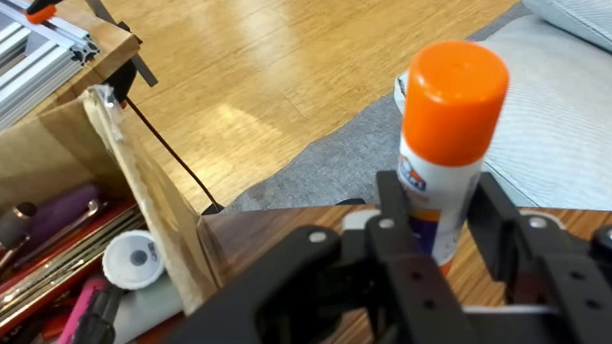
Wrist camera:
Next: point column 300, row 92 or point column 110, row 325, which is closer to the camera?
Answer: point column 110, row 325
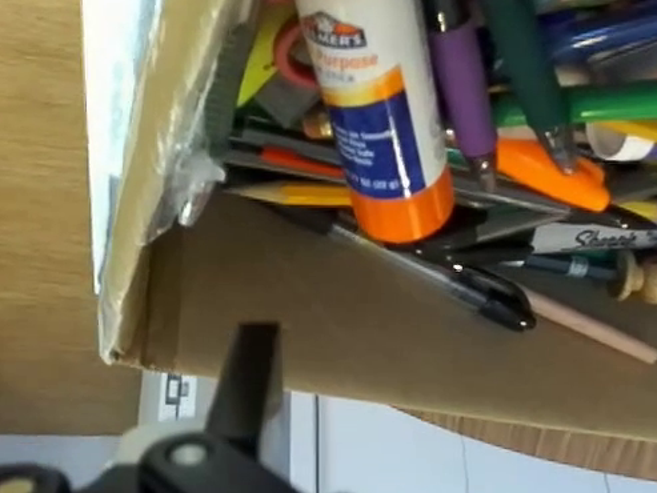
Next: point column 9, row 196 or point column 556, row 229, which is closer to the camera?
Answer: point column 556, row 229
